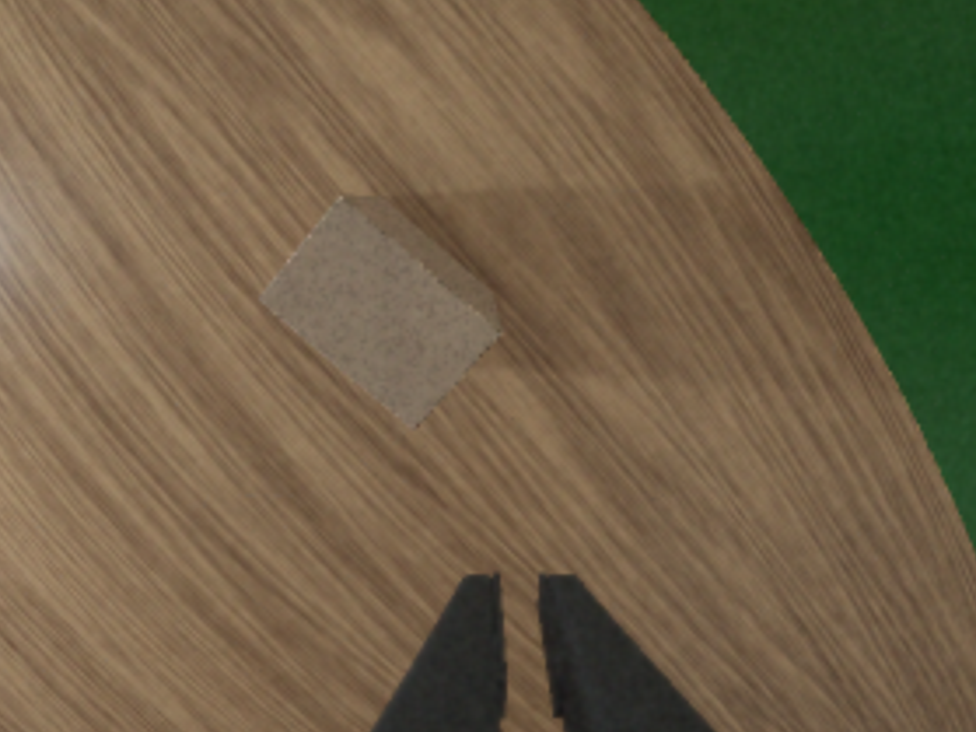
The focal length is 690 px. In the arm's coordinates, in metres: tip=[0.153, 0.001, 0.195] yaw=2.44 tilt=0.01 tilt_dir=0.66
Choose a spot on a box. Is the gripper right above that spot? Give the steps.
Box: at (386, 306)
Spot straight below the gripper: (493, 369)
Error right in the image: about -0.036 m
Error up in the image: about 0.043 m
Image right, in the arm's axes = (cos(yaw), sin(yaw)) = (cos(2.44), sin(2.44)) = (-0.764, 0.645)
Image up, in the arm's axes = (-sin(yaw), cos(yaw)) = (-0.645, -0.764)
Move = error right * image right + error up * image up = -0.036 * (-0.764, 0.645) + 0.043 * (-0.645, -0.764) = (0.000, -0.056) m
Goal = tip + move = (0.153, 0.001) + (0.000, -0.056) = (0.153, -0.055) m
Length of the move = sqrt(0.000^2 + (-0.056)^2) = 0.056 m
Lined up (within 0.02 m)? 0.056 >= 0.02, so no
